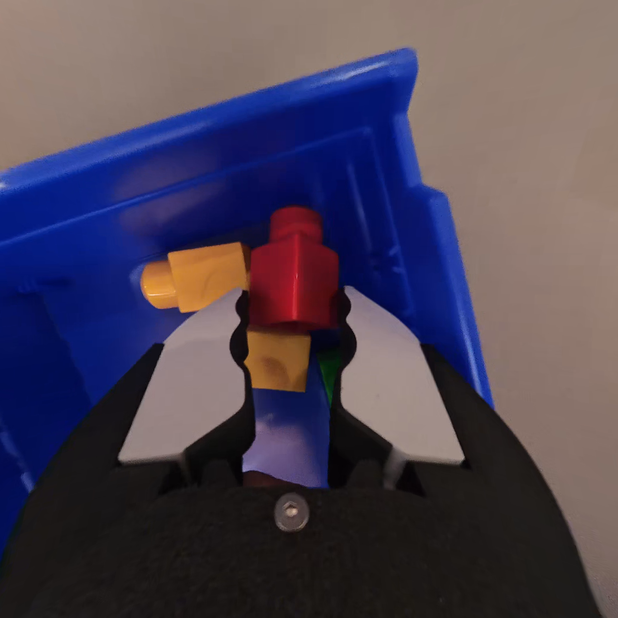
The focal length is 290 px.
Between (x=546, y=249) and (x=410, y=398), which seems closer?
(x=410, y=398)

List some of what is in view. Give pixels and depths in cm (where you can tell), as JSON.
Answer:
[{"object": "orange block", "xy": [198, 282], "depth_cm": 14.3}, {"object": "blue bin", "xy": [175, 176], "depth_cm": 8.9}, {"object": "green block", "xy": [328, 373]}, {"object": "red one-stud block", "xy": [293, 284], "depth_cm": 11.9}]

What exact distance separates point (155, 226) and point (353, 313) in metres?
0.095

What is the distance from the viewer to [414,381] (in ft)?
0.264

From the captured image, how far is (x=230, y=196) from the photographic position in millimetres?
118

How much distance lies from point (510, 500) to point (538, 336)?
177mm

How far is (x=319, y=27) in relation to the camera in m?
0.158

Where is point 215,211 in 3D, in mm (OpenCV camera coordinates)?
(-43, -44, 129)

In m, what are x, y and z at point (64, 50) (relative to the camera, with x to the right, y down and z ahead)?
(-0.134, -0.142, 0.153)

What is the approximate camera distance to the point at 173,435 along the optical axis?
6.4 cm

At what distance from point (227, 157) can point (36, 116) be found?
161mm

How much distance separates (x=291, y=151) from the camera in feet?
0.312

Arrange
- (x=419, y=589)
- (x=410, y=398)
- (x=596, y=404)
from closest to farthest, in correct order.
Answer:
(x=419, y=589)
(x=410, y=398)
(x=596, y=404)

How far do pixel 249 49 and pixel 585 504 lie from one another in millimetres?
370

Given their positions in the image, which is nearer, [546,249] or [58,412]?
[58,412]

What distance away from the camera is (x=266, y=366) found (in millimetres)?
151

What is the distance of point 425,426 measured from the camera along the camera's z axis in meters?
0.068

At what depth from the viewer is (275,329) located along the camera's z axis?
15.0cm
